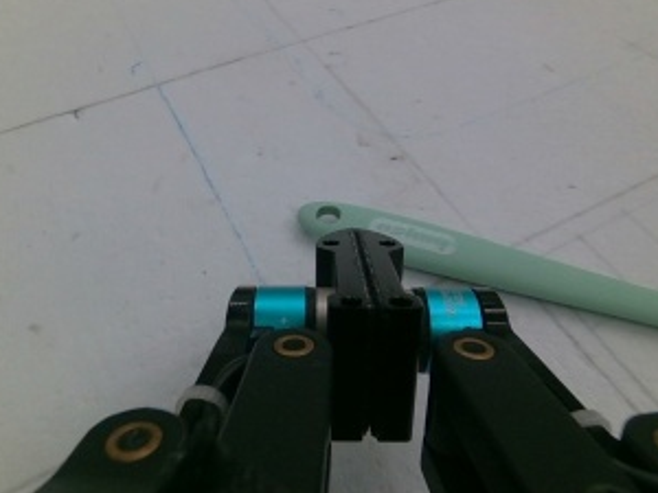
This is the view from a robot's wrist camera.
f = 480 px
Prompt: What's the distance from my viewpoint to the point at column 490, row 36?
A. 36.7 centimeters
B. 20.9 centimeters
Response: B.

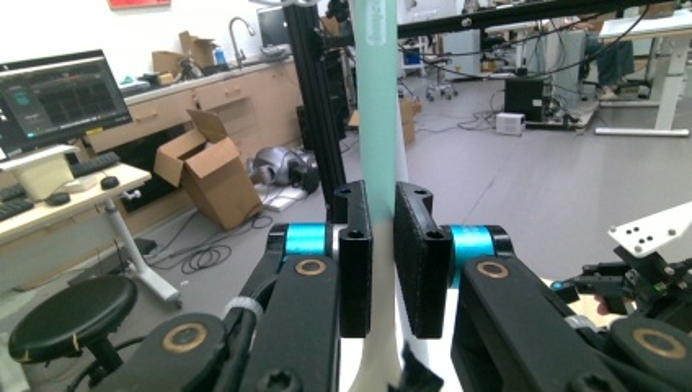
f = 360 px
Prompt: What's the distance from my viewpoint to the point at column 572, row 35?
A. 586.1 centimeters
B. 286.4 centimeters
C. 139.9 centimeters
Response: B.

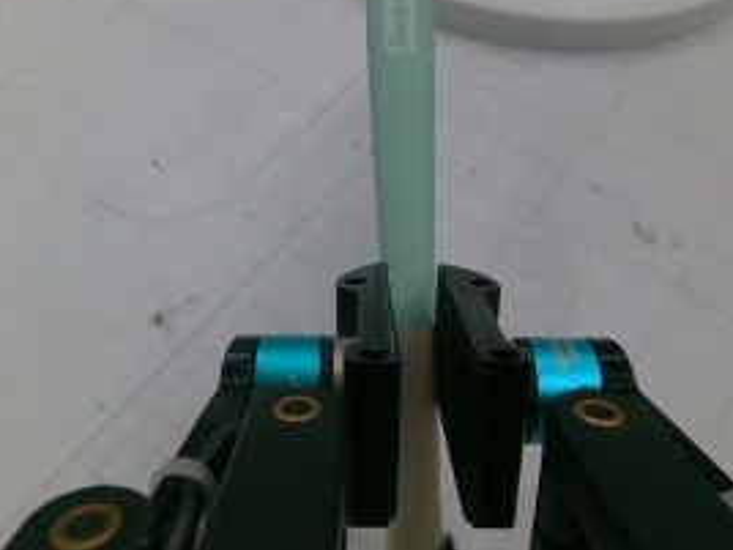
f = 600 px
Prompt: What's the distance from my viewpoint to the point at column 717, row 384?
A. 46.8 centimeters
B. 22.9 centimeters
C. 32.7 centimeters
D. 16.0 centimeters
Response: D.

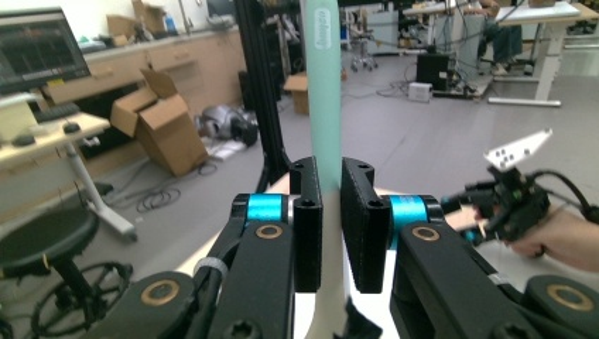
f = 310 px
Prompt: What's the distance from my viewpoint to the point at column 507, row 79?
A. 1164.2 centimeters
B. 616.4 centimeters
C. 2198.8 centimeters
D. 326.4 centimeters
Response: D.

